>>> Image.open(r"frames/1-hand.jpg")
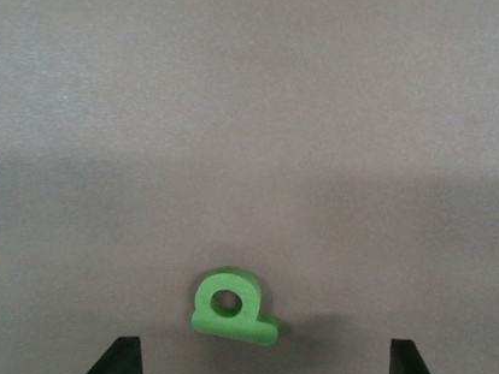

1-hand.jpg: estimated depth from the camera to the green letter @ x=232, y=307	18.0 centimeters
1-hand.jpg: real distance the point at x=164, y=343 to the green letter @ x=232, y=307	3.1 centimeters
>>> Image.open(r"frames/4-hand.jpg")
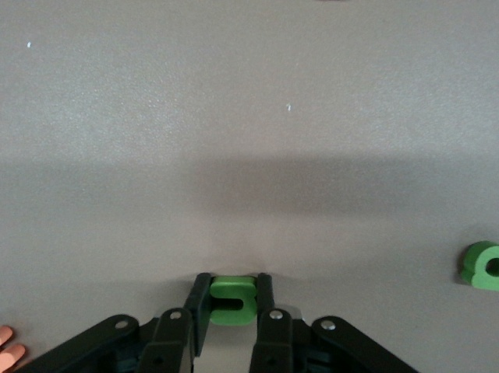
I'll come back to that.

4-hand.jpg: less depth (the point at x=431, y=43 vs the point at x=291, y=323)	the point at x=291, y=323
